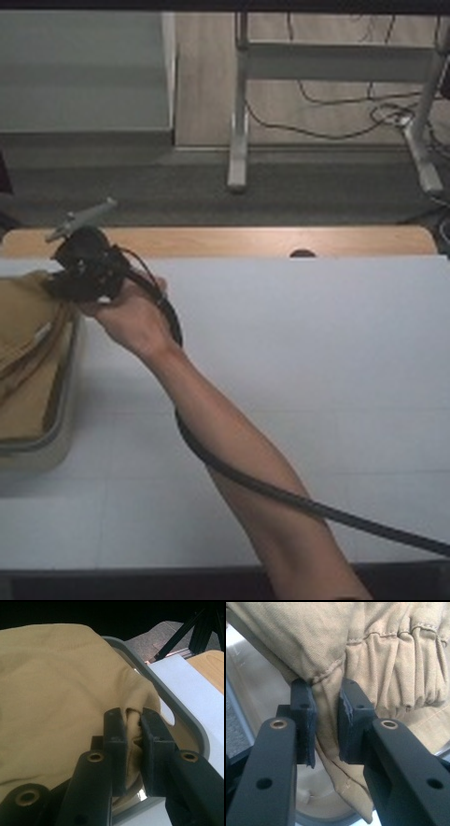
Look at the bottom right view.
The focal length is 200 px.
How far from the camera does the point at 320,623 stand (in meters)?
0.102

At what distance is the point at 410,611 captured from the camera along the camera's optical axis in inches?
5.75

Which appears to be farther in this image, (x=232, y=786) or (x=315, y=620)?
(x=315, y=620)

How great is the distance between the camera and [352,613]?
0.117m

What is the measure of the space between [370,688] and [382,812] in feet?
0.230

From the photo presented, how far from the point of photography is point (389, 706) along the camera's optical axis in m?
0.133

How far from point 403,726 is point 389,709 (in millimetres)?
56

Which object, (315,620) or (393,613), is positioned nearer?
(315,620)

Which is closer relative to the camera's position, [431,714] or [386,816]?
[386,816]

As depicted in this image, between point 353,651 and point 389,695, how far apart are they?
36 mm

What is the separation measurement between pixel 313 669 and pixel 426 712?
10.4 centimetres

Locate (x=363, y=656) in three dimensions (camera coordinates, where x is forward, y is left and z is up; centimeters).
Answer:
(12.3, -1.5, 3.4)

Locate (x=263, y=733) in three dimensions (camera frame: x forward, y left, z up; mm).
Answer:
(67, 26, -7)

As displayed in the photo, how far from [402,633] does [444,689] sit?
0.046m

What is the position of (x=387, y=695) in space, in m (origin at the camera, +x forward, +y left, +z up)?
(0.131, -0.030, 0.011)

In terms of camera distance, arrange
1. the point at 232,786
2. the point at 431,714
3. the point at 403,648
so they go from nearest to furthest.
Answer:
the point at 232,786 → the point at 403,648 → the point at 431,714

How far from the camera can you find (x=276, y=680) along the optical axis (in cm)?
22.1

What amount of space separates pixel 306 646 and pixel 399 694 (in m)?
0.065

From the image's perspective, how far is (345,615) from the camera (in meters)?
0.111

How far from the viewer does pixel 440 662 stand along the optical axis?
0.146 metres

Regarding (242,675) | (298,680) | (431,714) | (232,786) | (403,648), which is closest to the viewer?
(232,786)

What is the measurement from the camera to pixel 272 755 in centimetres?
5.8

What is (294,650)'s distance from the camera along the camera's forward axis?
99 mm
